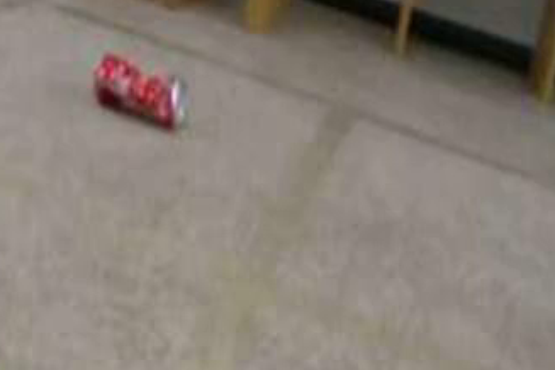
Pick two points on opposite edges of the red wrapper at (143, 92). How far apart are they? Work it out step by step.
Physical span ≈ 13.4 cm
Edges: (93, 74), (184, 107)
Span in the image = √((184 - 93)² + (107 - 74)²) = 97 px
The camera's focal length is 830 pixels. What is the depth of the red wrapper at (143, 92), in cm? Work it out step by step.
Depth = focal length · physical span / span in the image = 830 · 13.4 / 97 = 114.7 cm
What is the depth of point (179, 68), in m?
1.41
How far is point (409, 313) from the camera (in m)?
0.89
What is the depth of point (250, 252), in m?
0.92
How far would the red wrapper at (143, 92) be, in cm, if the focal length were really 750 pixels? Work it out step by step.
Depth = focal length · physical span / span in the image = 750 · 13.4 / 97 = 103.6 cm
